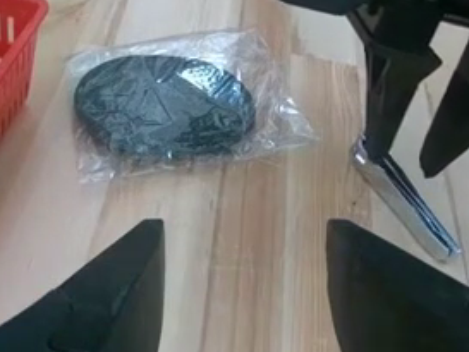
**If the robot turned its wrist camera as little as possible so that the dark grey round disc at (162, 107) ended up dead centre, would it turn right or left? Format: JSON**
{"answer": "left"}

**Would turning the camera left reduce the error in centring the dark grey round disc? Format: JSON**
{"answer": "yes"}

